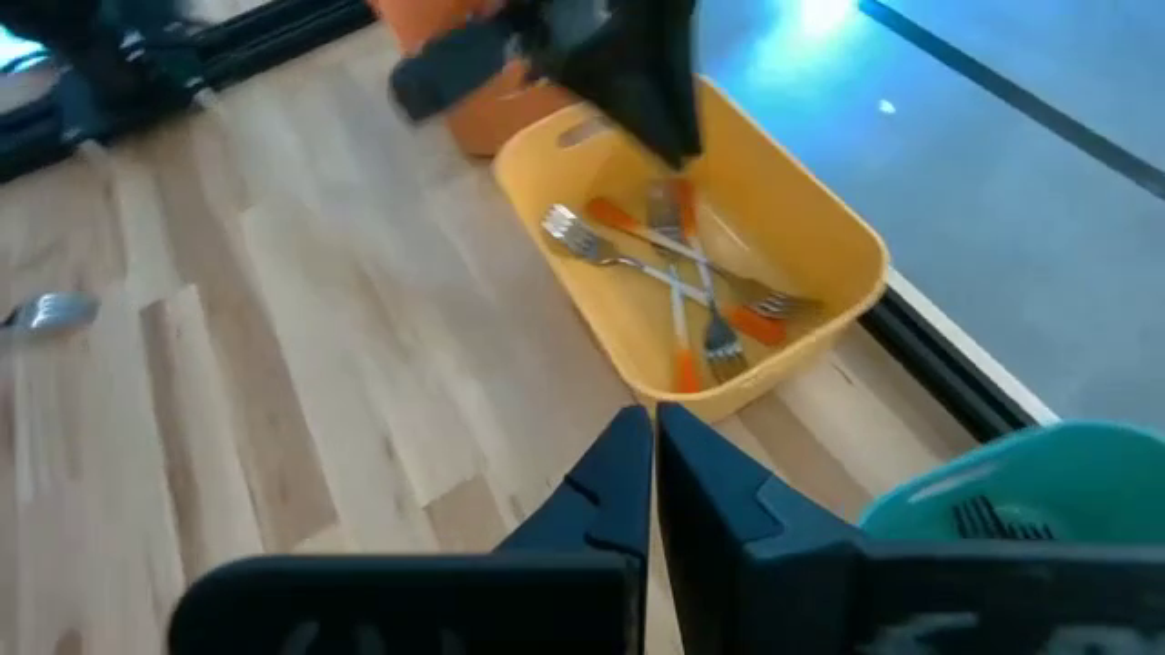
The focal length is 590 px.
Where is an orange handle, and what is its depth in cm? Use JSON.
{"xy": [761, 328], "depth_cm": 35.5}
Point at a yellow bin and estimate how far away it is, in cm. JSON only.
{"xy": [783, 233], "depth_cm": 35.2}
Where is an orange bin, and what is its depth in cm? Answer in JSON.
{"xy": [506, 102], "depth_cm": 41.4}
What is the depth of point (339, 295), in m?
0.414
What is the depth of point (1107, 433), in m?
0.233
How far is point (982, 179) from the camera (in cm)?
146.6
